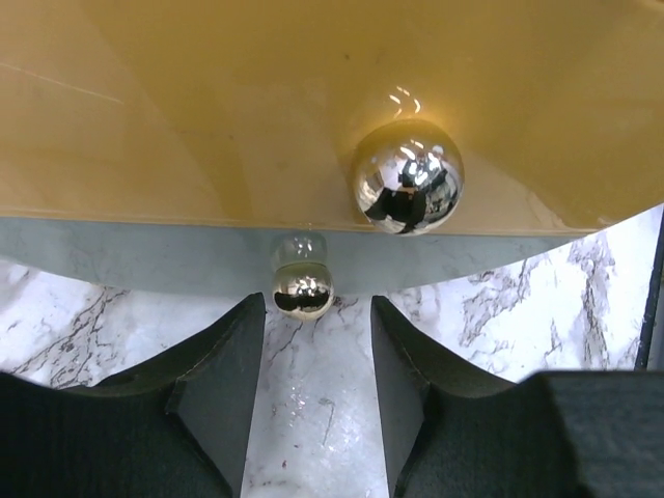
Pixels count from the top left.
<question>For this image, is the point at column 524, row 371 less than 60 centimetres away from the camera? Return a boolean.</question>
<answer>true</answer>
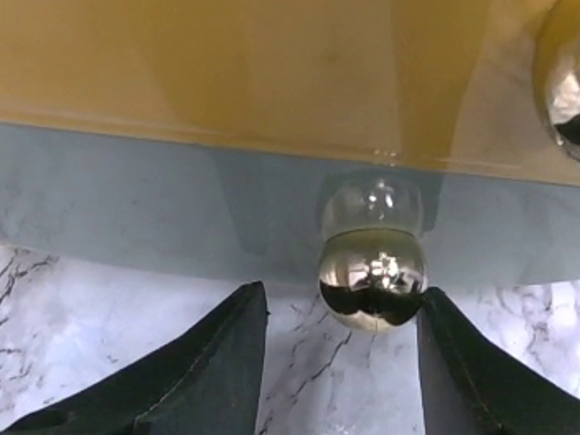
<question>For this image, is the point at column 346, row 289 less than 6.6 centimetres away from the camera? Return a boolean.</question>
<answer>false</answer>
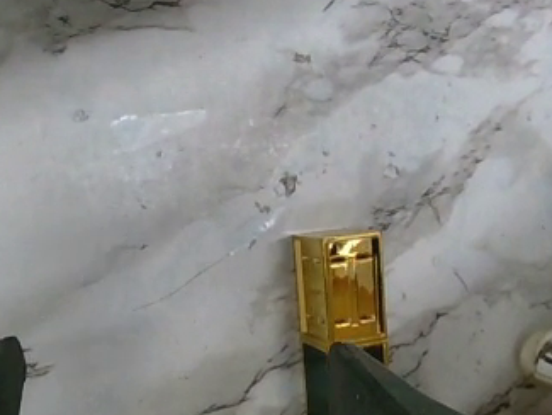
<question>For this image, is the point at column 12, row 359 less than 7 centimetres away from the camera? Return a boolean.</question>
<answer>false</answer>
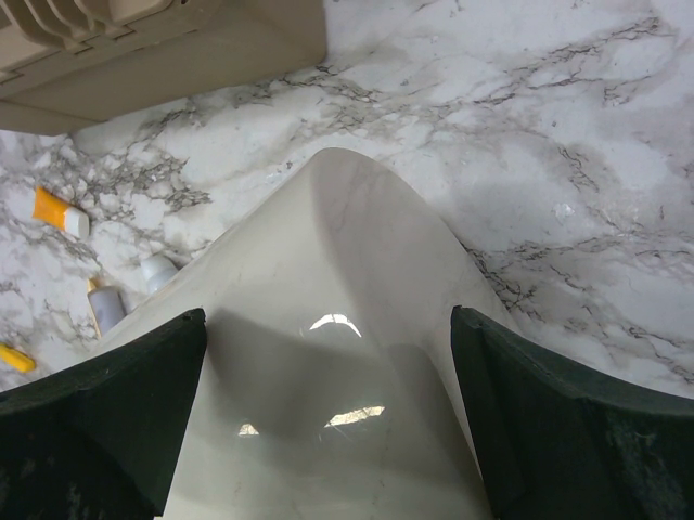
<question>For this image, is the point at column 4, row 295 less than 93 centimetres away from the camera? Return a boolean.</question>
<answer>true</answer>
